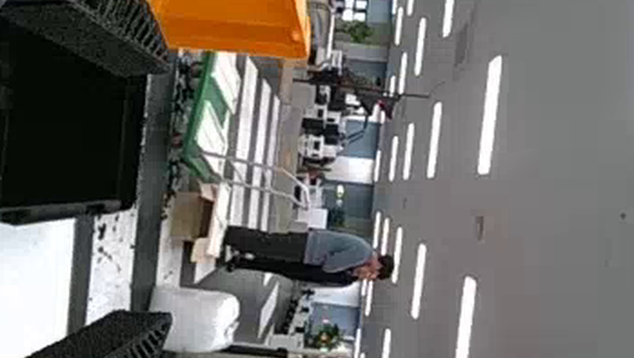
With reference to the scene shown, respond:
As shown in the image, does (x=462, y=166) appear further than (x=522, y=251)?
Yes

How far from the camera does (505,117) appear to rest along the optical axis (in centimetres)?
400.6

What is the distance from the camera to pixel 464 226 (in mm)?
4790

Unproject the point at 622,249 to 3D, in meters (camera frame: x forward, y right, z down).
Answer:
(2.128, 1.690, 0.394)

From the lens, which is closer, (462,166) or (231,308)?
(231,308)

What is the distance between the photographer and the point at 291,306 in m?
10.48

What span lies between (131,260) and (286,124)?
17.480 ft

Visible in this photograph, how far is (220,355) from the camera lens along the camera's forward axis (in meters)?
2.80

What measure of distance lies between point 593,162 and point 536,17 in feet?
5.89

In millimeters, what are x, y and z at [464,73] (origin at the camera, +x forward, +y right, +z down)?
(5645, 2104, -1505)

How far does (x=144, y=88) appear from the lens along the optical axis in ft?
1.42

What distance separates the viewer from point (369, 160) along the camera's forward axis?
511.42 inches

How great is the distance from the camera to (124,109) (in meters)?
0.43

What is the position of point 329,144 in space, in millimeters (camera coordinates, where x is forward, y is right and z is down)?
(10675, 345, -920)

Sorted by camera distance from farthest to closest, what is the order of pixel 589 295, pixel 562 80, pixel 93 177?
pixel 562 80 > pixel 589 295 > pixel 93 177

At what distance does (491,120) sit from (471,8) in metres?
2.36

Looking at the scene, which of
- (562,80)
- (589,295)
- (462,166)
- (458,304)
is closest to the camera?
(589,295)

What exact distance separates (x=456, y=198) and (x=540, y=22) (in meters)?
2.41

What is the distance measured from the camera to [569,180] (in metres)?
2.73

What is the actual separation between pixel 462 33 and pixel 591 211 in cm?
420.9

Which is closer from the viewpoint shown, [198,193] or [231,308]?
[231,308]

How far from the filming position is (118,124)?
0.43m

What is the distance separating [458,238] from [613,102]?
2817 mm
